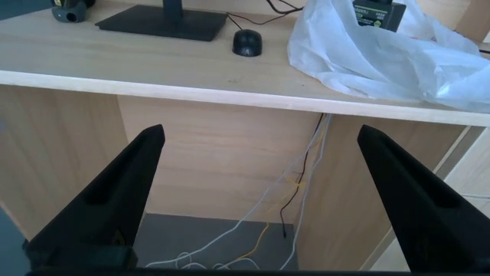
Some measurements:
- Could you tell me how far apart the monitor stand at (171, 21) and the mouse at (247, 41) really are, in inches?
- 7.8 inches
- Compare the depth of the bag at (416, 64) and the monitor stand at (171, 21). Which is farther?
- The monitor stand
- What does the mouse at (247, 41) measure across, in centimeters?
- 4.6 centimeters
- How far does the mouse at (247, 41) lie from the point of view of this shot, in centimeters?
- 39.8 centimeters
